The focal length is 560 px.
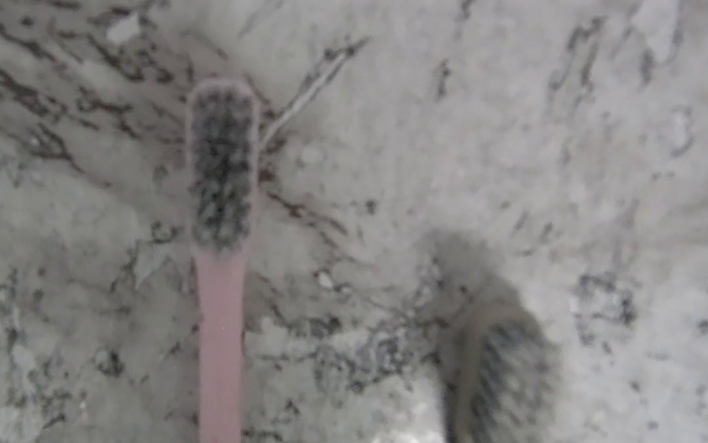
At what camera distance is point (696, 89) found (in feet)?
0.246

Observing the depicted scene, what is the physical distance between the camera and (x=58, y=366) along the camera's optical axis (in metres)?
0.068

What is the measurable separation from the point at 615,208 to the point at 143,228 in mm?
56

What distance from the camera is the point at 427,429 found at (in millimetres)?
81

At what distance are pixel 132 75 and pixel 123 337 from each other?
0.103 ft

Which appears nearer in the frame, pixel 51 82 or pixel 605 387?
pixel 51 82

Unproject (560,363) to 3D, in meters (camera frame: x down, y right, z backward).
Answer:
(0.017, 0.025, -0.081)

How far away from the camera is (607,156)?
0.075m

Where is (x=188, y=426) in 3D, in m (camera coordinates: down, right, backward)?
(0.026, -0.023, -0.073)

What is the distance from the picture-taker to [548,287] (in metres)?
0.078

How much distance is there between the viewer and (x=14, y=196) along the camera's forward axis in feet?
0.201

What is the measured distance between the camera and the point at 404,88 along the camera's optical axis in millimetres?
68

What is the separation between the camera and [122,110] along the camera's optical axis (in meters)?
0.062

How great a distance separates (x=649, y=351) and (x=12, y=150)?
0.083m

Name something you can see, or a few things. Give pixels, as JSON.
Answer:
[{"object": "pink toothbrush", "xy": [220, 354]}]

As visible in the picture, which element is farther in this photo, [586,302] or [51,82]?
[586,302]
